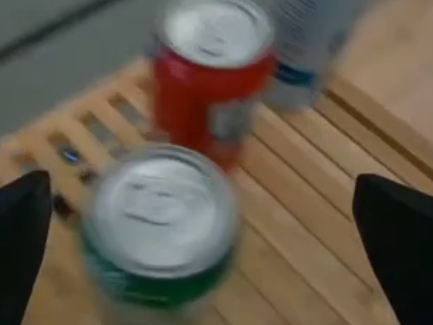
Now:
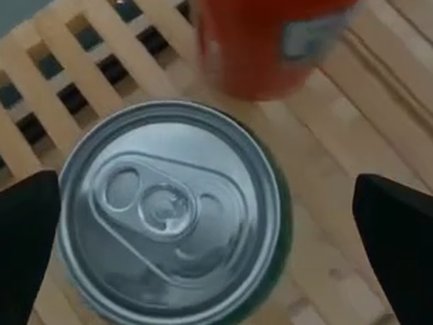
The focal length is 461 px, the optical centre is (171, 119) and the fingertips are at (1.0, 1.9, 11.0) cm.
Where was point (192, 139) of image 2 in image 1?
[176, 169]
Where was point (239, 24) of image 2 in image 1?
[181, 108]
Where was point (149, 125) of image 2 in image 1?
[150, 161]
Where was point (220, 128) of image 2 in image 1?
[193, 161]
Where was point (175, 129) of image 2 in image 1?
[165, 163]
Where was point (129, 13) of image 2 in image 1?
[100, 132]
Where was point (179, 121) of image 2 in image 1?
[167, 158]
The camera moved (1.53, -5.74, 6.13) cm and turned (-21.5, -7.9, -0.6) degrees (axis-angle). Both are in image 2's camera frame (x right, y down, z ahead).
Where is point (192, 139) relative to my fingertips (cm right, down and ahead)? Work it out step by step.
Match in image 1: (176, 169)
Lens distortion: small
With the camera's turn undone = (176, 169) rotated by (21.5, 7.9, 0.6) degrees = (242, -8)
Shift in y = -8 − 139 = -147 px
Pixels from centre = -8 − 119 = -127 px
Depth = (focal length × move down − pixels from centre × move ahead) / shift = (461 × (-5.74) − (-127) × 6.13) / (-147) = (-2646.14 − (-778.51)) / (-147) = -1867.63 / (-147) = 12.7 cm
Right of the camera = (x − centre x) × depth / focal length = (192 − 171) × 12.7 / 461 = 0.6 cm
Down from the camera = (y − centre y) × depth / focal length = (139 − 119) × 12.7 / 461 = 0.6 cm
From the fingertips = (right, down, depth) − fingertips = (0.6, 0.6, 12.7) − (1.0, 1.9, 11.0) = (-0.4, -1.3, 1.7) cm
Is that point where the fingertips would close? no
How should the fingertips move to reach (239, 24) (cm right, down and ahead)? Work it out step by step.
Match in image 1: (181, 108)
Lens distortion: small
With the camera's turn undone = (181, 108) rotated by (21.5, 7.9, 0.6) degrees = (251, -77)
Shift in y = -77 − 24 = -101 px
Pixels from centre = -77 − 119 = -196 px
Depth = (focal length × move down − pixels from centre × move ahead) / shift = (461 × (-5.74) − (-196) × 6.13) / (-101) = (-2646.14 − (-1201.48)) / (-101) = -1444.66 / (-101) = 14.3 cm
Right of the camera = (x − centre x) × depth / focal length = (239 − 171) × 14.3 / 461 = 2.1 cm
Down from the camera = (y − centre y) × depth / focal length = (24 − 119) × 14.3 / 461 = -2.9 cm
From the fingertips = (right, down, depth) − fingertips = (2.1, -2.9, 14.3) − (1.0, 1.9, 11.0) = (1.1, -4.8, 3.3) cm
Is that point where the fingertips would close? no
